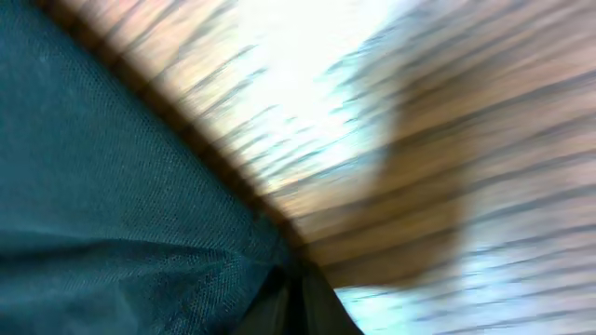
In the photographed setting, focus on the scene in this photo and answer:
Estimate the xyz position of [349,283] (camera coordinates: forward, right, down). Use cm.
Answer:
(9.6, 1.7, 3.7)

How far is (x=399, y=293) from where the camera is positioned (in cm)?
9.2

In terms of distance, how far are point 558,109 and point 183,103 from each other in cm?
10.0

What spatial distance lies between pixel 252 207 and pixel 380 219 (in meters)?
0.040

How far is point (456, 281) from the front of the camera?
0.087 metres

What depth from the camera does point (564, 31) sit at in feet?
0.217

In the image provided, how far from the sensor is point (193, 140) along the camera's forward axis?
0.098 m

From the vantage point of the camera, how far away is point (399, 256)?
8.9cm

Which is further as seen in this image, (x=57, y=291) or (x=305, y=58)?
(x=57, y=291)

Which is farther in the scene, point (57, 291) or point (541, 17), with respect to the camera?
point (57, 291)

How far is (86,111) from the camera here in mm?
97

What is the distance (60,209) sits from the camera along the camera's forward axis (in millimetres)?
109

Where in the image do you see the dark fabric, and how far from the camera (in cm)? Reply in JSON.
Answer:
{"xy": [111, 205], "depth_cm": 10.3}

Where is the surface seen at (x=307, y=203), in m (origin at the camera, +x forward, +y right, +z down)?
(0.093, 0.004, 0.011)

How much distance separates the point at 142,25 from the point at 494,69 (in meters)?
0.099

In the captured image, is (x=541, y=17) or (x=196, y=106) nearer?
(x=541, y=17)

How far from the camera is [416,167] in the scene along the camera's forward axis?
0.268 feet

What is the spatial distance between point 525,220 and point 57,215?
15.1 centimetres
